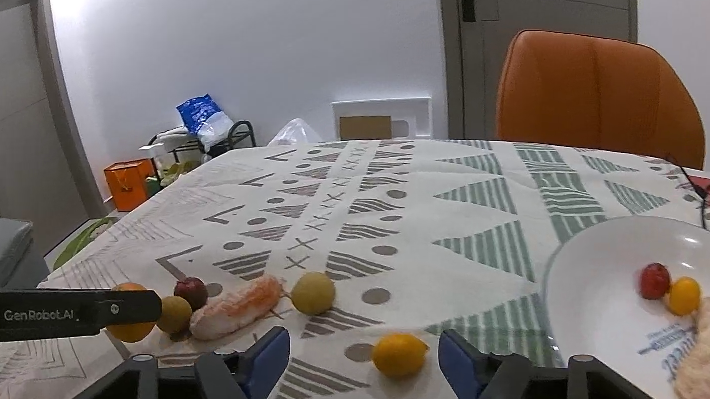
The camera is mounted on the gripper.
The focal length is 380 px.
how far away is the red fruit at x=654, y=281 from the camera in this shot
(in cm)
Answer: Approximately 18.5 cm.
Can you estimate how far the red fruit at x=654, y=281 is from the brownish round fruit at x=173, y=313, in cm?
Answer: My estimate is 31.2 cm.
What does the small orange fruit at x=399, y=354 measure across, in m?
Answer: 0.027 m
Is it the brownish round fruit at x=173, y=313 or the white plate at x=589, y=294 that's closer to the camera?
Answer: The white plate sits closer.
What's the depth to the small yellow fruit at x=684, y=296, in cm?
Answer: About 16.7 cm from the camera.
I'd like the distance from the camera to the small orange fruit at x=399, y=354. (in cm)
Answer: It's 18.1 cm away.
